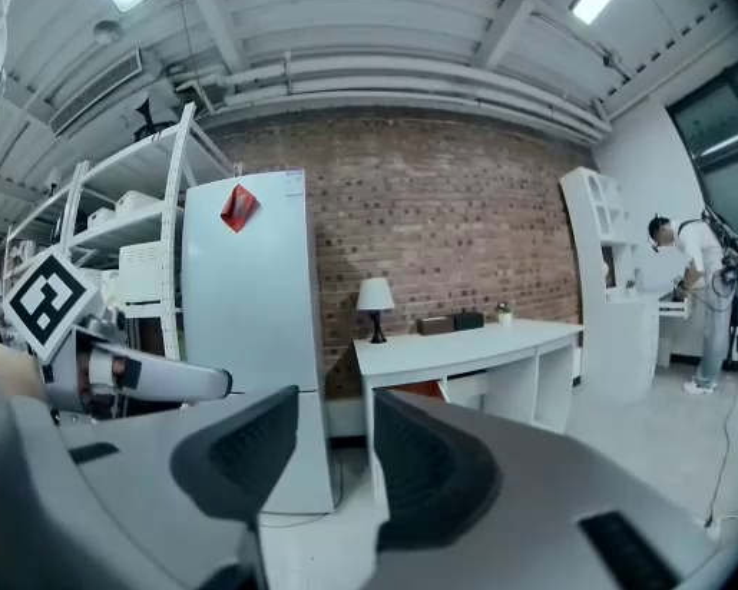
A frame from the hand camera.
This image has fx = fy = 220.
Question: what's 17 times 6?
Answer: it's 102

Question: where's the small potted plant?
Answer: It's on the white desk, to the right of the dark boxes.

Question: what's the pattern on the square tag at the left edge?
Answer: black and white fiducial marker

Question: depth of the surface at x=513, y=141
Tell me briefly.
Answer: 62.9 inches, roughly.

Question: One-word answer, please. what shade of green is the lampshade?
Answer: White

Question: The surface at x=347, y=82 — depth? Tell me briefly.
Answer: 45.0 inches, roughly.

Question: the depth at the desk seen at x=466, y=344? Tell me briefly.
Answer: Maybe 41.3 inches.

